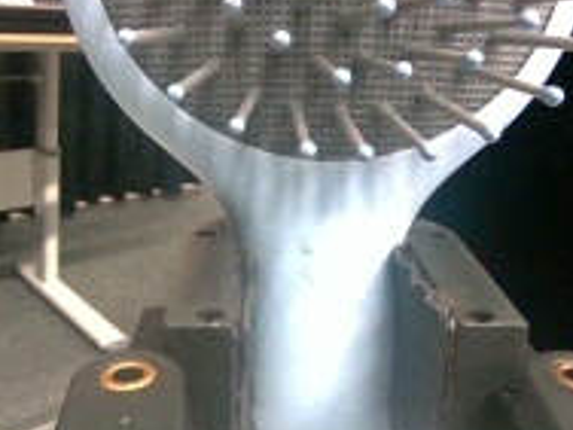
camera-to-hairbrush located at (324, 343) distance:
4 inches
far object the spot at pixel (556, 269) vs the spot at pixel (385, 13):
the spot at pixel (556, 269)
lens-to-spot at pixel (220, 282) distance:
3 inches
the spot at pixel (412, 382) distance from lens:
3 inches
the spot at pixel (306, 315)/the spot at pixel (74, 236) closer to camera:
the spot at pixel (306, 315)
